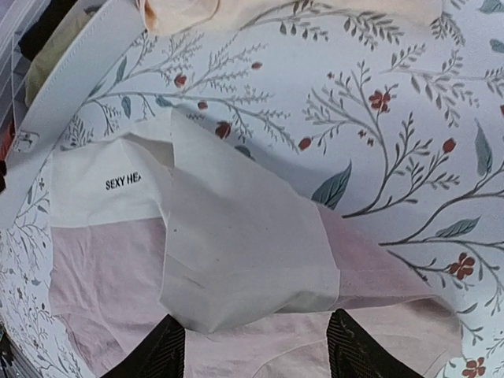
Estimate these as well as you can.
Could you tell me how far to the left or right the pink fabric at 107,272 is from the fingers?
A) left 0.123 m
B) right 0.123 m
Answer: A)
Should the TCP slide left or right to align with the white divided organiser box at 116,25?
A) left
B) right
Answer: A)
Distance the end effector must still advance to draw level with the pink fabric at 107,272?
A) 0.137 m
B) 0.085 m
Answer: B)
Let me know the depth of the white divided organiser box at 116,25.
A) 0.490 m
B) 0.294 m
C) 0.176 m
D) 0.819 m
Answer: C)
